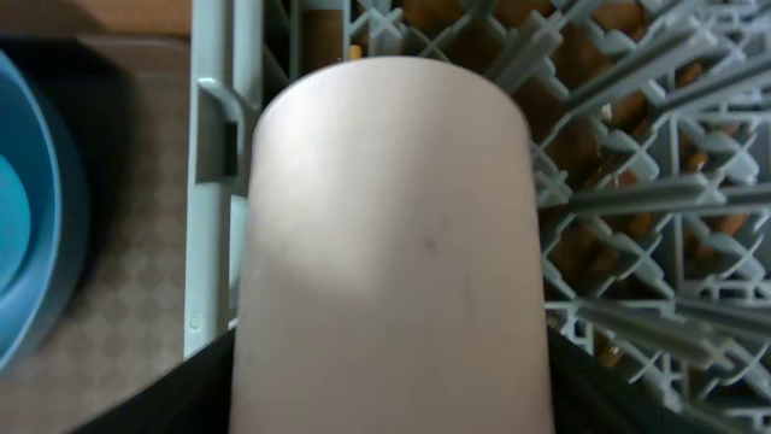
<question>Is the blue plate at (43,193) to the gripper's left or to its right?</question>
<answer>Left.</answer>
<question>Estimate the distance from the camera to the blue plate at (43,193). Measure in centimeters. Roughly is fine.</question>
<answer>Approximately 20 cm.</answer>
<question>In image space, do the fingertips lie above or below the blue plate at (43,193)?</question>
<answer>Below.</answer>
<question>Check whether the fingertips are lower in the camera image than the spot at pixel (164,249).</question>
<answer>Yes.</answer>
